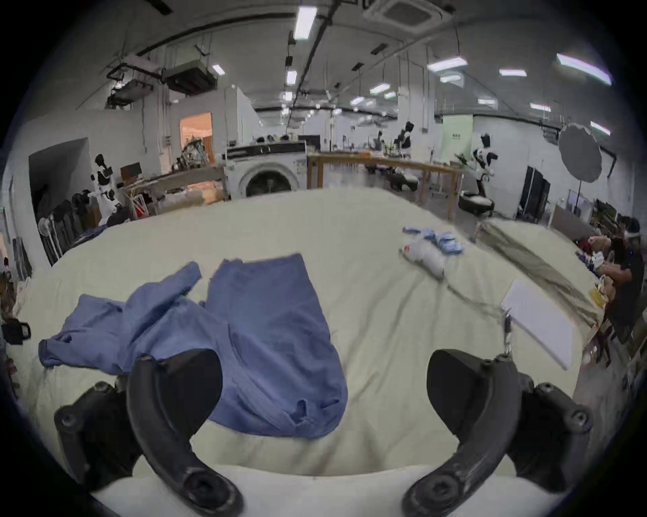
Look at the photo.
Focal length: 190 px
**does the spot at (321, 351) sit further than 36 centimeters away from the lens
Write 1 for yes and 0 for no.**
0

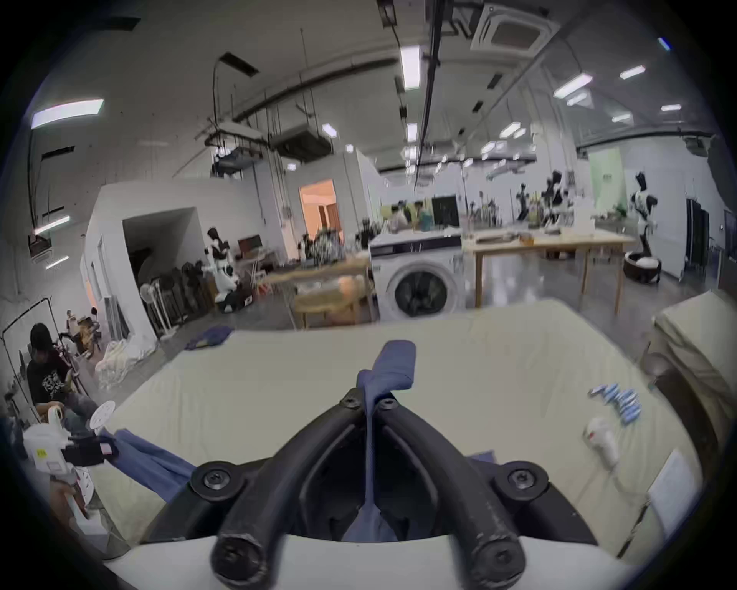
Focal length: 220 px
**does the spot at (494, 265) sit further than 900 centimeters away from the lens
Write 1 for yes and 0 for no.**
0

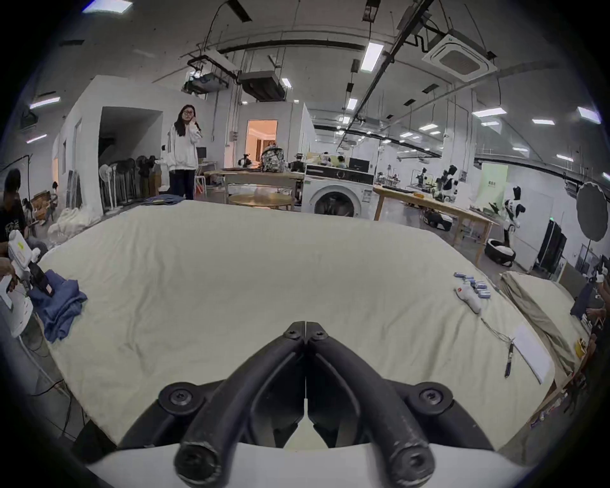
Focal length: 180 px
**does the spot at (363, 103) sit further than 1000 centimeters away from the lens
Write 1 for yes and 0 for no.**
0

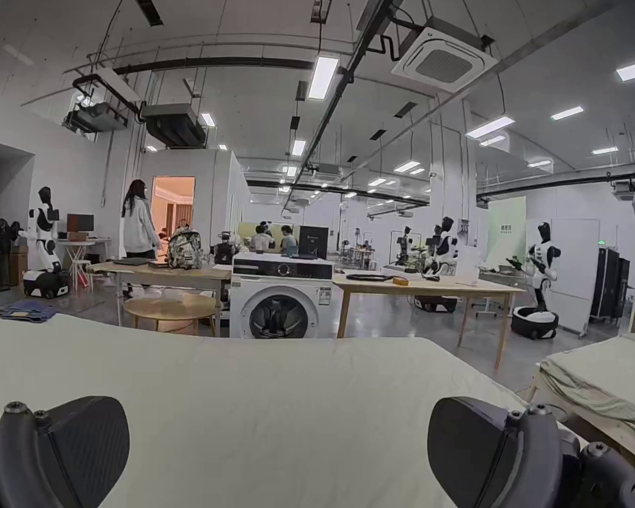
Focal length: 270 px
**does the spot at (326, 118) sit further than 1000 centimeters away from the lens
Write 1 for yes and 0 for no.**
0

